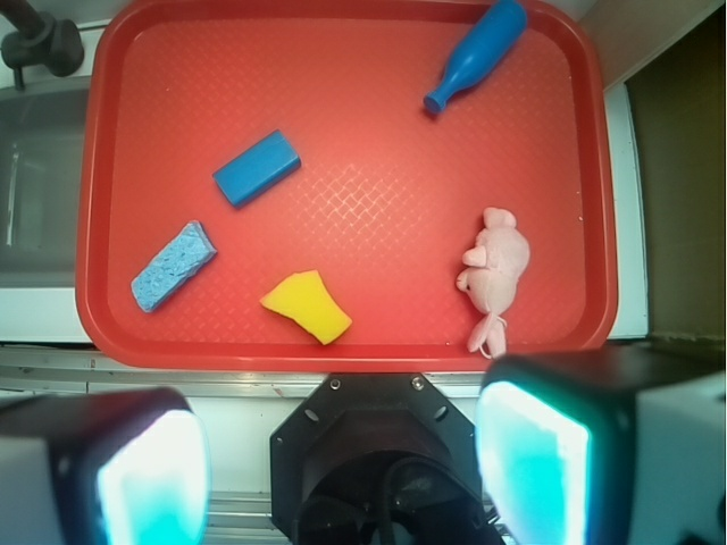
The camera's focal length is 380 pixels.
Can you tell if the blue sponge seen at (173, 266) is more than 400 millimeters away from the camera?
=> no
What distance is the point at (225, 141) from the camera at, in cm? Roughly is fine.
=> 29 centimeters
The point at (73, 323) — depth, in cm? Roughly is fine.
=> 29 centimeters
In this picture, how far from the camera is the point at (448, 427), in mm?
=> 265 millimeters
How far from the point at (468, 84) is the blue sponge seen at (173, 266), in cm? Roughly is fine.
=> 26 centimeters
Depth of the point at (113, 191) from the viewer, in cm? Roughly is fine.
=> 29 centimeters
